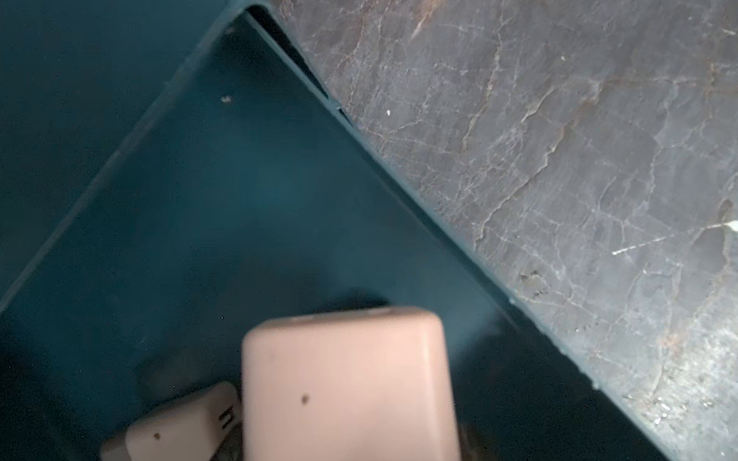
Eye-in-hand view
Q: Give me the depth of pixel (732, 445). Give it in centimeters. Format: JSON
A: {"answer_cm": 20.3}
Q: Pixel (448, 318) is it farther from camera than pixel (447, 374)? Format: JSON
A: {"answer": true}
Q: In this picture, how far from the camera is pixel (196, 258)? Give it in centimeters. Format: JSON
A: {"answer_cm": 17.0}
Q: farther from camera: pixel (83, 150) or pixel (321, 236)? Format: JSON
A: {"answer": "pixel (321, 236)"}
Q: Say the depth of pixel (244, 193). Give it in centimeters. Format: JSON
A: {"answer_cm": 16.7}
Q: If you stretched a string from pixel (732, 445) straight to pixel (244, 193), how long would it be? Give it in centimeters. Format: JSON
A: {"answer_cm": 24.7}
